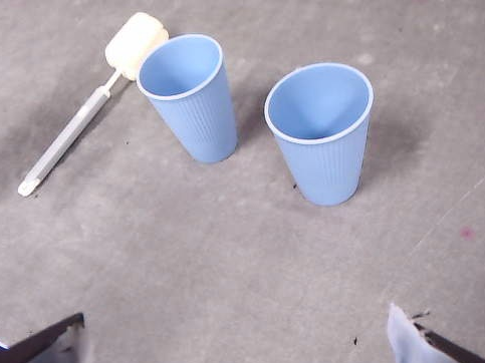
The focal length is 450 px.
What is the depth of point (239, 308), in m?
0.397
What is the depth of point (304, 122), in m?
0.407
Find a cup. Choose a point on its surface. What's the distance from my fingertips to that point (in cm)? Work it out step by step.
Where the fingertips would meet: pixel (242, 326), depth ≈ 13.4 cm
Cup: pixel (318, 107), depth ≈ 39.6 cm
Forward = object depth - fingertip depth = 39.6 - 13.4 = 26.2 cm
Right of the fingertips ≈ 6.6 cm
Down from the fingertips ≈ -14.1 cm
Straight-line distance = √(forward² + right² + down²) = √(26.2² + 6.6² + (-14.1)²) = 30.5 cm
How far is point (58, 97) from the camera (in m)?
0.608
